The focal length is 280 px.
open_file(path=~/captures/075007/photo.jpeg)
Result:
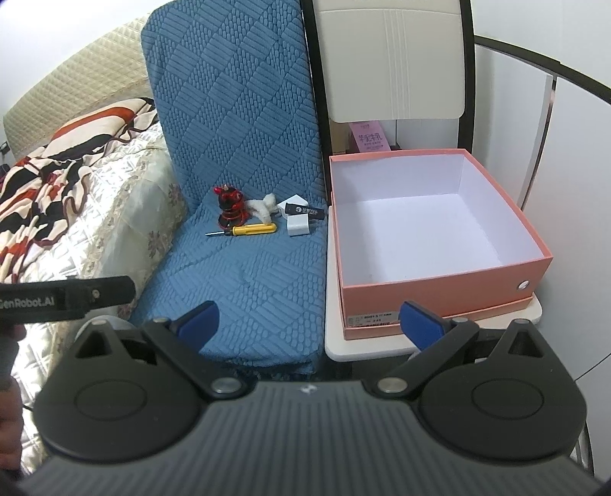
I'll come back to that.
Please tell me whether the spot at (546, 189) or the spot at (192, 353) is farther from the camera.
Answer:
spot at (546, 189)
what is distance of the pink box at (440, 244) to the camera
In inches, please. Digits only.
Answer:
19.6
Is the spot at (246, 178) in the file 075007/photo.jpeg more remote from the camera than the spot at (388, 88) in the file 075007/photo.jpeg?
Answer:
Yep
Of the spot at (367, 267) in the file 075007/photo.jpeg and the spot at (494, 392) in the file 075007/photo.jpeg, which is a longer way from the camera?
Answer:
spot at (367, 267) in the file 075007/photo.jpeg
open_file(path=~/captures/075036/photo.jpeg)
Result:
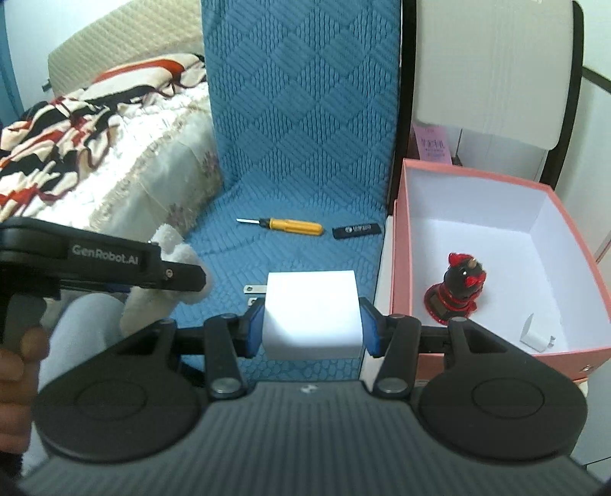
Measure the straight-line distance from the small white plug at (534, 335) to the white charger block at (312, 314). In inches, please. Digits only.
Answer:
14.2
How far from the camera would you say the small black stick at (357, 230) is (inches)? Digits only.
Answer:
19.2
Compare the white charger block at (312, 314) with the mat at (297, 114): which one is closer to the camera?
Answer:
white charger block
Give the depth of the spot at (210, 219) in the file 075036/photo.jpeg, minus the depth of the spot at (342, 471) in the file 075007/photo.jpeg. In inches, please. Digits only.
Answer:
20.2
